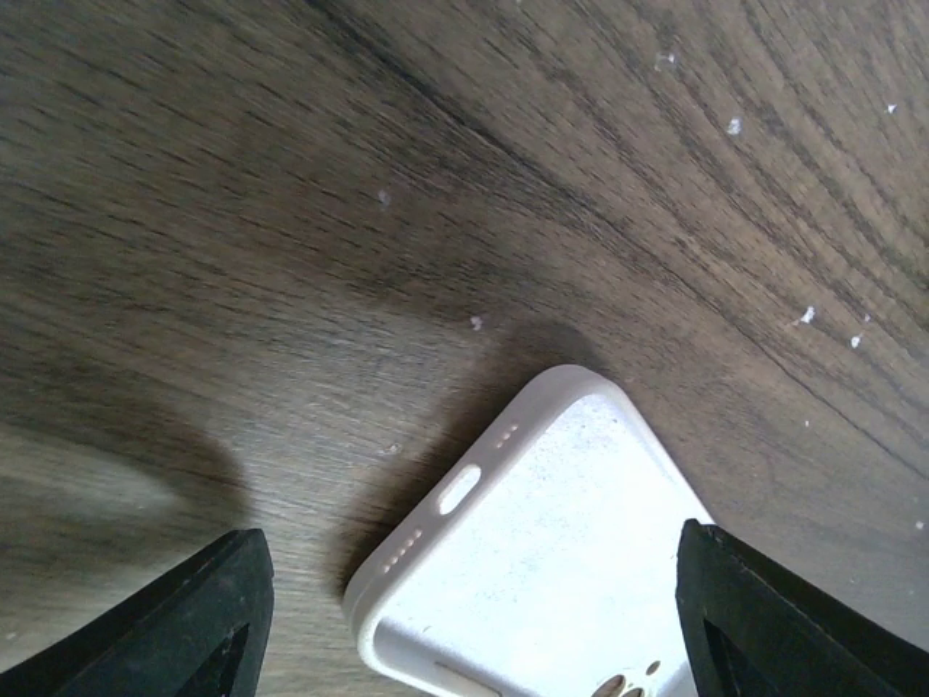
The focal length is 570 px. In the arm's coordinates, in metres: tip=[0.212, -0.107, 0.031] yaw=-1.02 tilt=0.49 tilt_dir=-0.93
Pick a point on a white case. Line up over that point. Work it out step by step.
White case: at (545, 551)
Spot straight below the gripper: (412, 480)
Error right in the image: about 0.032 m
Error up in the image: about -0.030 m
Image right, in the arm's axes = (cos(yaw), sin(yaw)) = (cos(-1.02), sin(-1.02)) = (0.523, -0.852)
Image up, in the arm's axes = (-sin(yaw), cos(yaw)) = (0.852, 0.523)
Move = error right * image right + error up * image up = 0.032 * (0.523, -0.852) + (-0.030) * (0.852, 0.523) = (-0.009, -0.043) m
New position = tip + move = (0.212, -0.107) + (-0.009, -0.043) = (0.203, -0.150) m
Length of the move = sqrt((-0.009)^2 + (-0.043)^2) = 0.044 m
Already lined up (within 0.02 m)? 0.044 >= 0.02, so no
